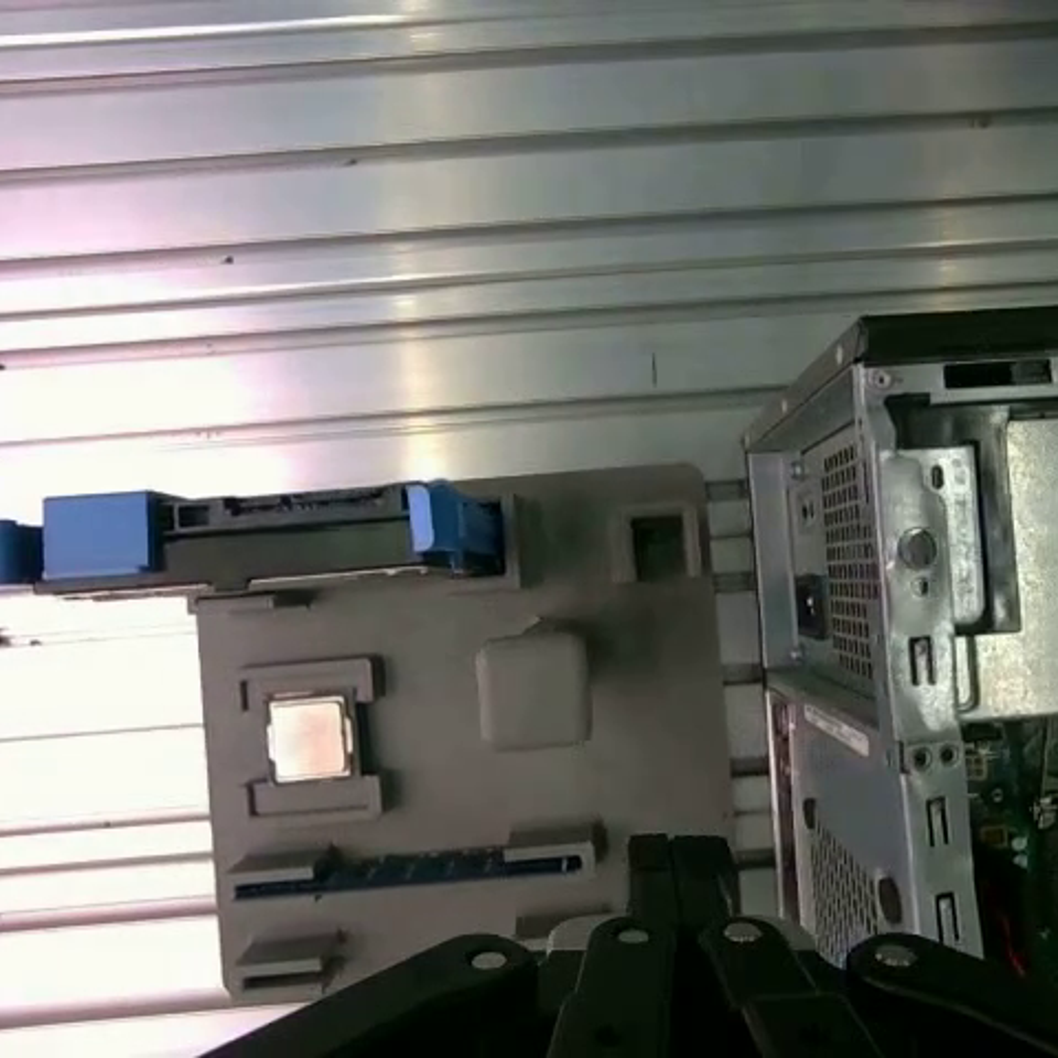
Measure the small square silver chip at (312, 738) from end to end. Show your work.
True span ≈ 3.4 cm
Edges: (267, 741), (350, 736)
Span in pixels = sqrt((350 - 267)^2 + (741 - 736)^2) = 83 px
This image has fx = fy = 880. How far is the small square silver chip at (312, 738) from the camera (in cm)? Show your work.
Distance = focal length * true span / span in pixels = 880 * 3.4 / 83 = 36.0 cm
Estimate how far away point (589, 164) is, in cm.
38.7
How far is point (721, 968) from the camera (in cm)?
10.3
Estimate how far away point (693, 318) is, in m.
0.385
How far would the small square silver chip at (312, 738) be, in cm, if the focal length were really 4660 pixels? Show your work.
Distance = focal length * true span / span in pixels = 4660 * 3.4 / 83 = 190.9 cm
